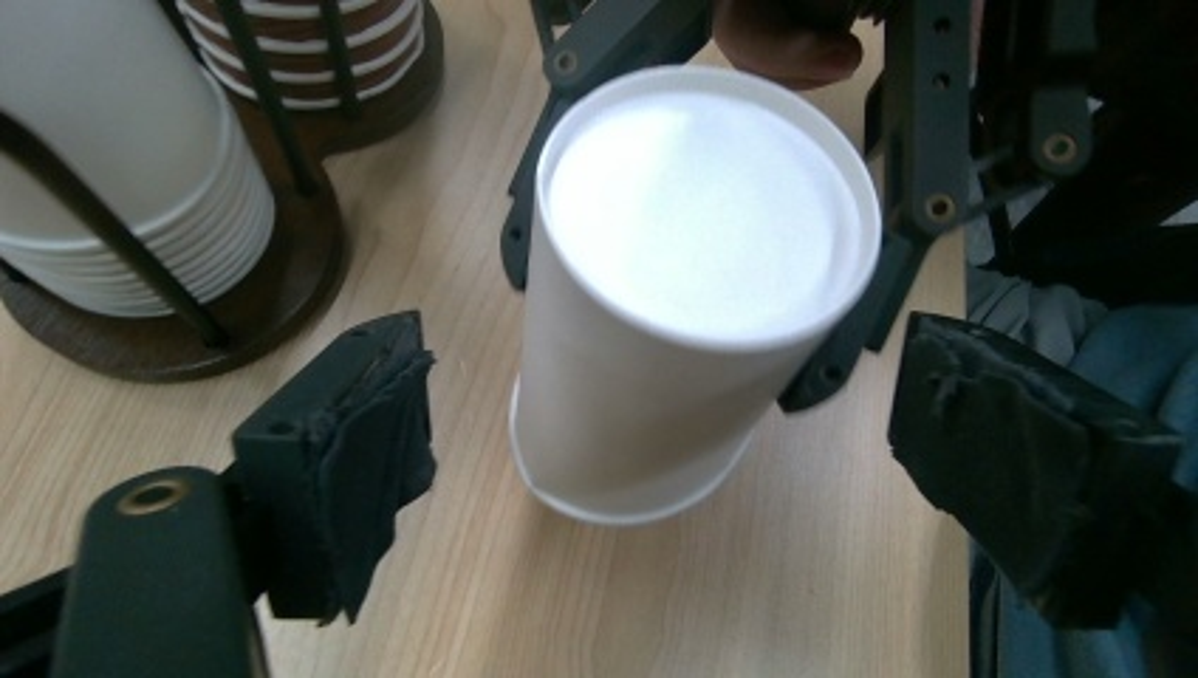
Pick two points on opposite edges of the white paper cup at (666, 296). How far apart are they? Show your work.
Real span ≈ 5.0 cm
Edges: (528, 281), (840, 316)
Span in pixels = √((840 - 528)² + (316 - 281)²) = 314 px
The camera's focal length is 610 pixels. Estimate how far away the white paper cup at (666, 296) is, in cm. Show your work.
Depth = focal length × real span / span in pixels = 610 × 5.0 / 314 = 9.7 cm
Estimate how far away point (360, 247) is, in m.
0.235
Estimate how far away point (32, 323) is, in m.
0.193
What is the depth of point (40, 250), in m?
0.159
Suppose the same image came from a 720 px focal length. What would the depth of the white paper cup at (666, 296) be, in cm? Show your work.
Depth = focal length × real span / span in pixels = 720 × 5.0 / 314 = 11.5 cm
